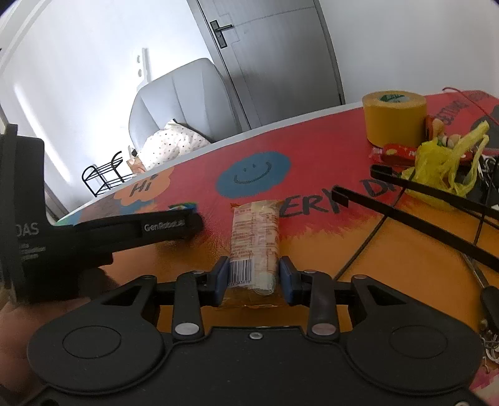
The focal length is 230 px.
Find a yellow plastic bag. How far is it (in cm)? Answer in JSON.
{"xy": [442, 169], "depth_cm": 15.0}
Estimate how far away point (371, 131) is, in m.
0.240
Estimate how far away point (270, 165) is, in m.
0.289
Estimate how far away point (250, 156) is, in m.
0.320
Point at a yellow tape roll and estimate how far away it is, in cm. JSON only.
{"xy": [395, 117], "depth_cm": 20.2}
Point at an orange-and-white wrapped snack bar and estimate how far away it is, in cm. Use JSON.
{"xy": [254, 236], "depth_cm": 14.5}
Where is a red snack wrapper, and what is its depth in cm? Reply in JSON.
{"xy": [396, 152], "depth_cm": 20.2}
